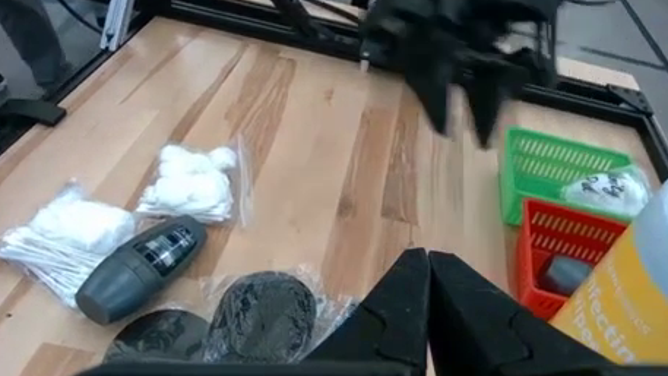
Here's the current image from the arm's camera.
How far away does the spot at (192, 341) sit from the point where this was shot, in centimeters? 35.4 cm.
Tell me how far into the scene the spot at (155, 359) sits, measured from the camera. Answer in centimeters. 34.1 cm.
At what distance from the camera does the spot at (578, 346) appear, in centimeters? 6.1 cm.
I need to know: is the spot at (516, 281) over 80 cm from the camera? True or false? False.
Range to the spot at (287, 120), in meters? 0.572 m.
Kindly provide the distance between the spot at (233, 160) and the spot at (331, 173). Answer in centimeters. 10.2 cm.
